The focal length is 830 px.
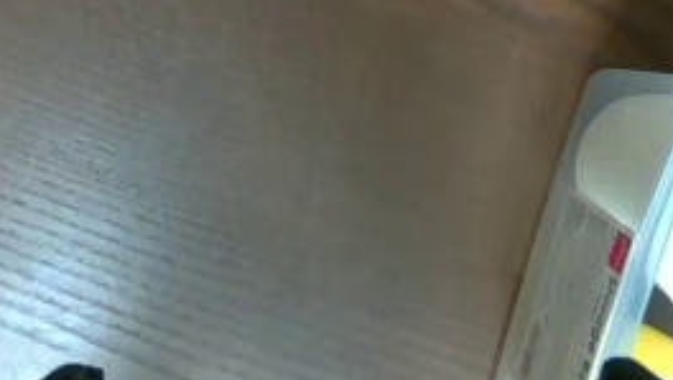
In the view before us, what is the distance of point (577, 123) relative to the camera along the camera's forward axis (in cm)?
33.5

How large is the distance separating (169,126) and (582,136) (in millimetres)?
163

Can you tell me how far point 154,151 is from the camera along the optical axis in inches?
12.38

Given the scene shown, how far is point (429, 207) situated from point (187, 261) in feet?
0.323

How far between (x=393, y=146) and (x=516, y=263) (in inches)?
2.90

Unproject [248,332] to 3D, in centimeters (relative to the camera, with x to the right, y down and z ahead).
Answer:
(-3.5, 5.7, 33.9)

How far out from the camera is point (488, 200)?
1.116 feet

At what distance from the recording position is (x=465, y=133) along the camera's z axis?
0.331m

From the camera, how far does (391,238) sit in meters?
0.338

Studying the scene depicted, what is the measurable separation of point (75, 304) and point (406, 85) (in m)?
0.154

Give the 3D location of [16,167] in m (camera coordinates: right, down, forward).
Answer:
(-0.119, -0.009, 0.308)

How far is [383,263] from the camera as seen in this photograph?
34.0cm

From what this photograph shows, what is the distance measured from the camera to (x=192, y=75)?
309 mm

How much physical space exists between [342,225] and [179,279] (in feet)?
0.221

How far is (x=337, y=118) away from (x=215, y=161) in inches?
1.97

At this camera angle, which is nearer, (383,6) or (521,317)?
(383,6)

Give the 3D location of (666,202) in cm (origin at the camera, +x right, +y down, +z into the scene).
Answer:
(9.9, 0.3, 25.0)

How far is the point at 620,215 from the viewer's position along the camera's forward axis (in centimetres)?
27.8

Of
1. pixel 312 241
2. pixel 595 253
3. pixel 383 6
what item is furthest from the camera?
pixel 312 241

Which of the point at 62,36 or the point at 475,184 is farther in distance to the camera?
the point at 475,184

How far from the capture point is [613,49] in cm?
33.1

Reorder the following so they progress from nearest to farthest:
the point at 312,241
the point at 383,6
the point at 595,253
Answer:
the point at 595,253
the point at 383,6
the point at 312,241
